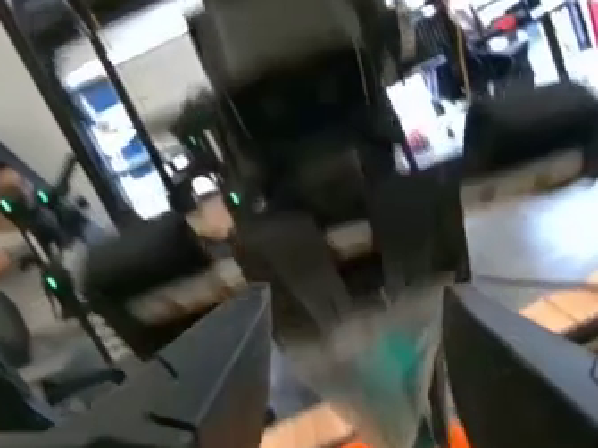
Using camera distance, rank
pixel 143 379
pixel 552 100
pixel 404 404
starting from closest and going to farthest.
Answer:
pixel 143 379 → pixel 404 404 → pixel 552 100

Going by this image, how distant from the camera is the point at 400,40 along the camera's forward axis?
0.195 meters

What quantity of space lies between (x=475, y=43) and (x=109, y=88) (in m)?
2.760

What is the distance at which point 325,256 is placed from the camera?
190 mm

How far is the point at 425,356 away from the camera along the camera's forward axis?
164mm

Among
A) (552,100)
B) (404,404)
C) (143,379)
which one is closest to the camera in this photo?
(143,379)

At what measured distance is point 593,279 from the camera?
2.702 feet

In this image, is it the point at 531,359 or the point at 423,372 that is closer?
the point at 531,359

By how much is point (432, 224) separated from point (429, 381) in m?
0.050

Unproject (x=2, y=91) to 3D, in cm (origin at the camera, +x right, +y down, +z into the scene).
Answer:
(-216.3, -96.6, 428.0)

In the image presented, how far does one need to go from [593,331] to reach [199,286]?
25.18 inches

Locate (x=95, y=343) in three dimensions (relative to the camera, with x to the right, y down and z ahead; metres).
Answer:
(-0.660, 0.388, 1.911)

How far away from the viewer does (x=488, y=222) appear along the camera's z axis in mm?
3362

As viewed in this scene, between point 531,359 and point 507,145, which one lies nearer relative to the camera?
point 531,359

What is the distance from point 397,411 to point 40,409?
0.539 m

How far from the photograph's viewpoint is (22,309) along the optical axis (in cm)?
212.7

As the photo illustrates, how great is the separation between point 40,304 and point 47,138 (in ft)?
8.571

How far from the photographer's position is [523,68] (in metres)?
4.549

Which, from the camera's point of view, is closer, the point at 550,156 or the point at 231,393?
the point at 231,393

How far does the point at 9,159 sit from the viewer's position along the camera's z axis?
4.280m

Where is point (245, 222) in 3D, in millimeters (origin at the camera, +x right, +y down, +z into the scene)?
(-18, -1, 199)

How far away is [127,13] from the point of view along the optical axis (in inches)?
156.19

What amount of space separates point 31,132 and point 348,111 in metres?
4.635
